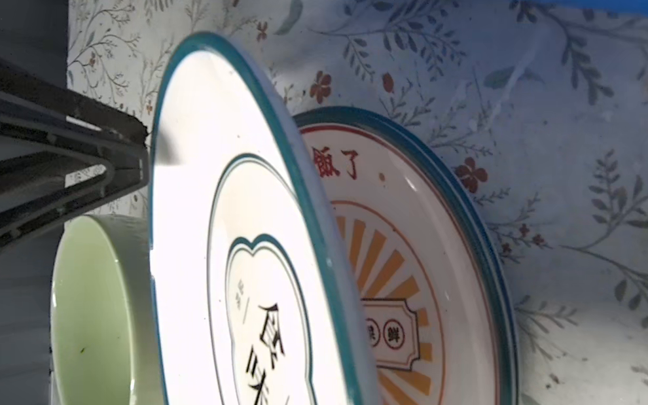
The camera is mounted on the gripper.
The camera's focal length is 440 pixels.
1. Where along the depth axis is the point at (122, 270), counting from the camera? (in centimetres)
27.2cm.
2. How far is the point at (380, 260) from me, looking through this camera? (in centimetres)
19.8cm.
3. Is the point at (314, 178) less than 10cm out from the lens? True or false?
True.
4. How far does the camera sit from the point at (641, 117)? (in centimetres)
13.1cm.
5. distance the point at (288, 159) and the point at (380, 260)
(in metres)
0.123m.
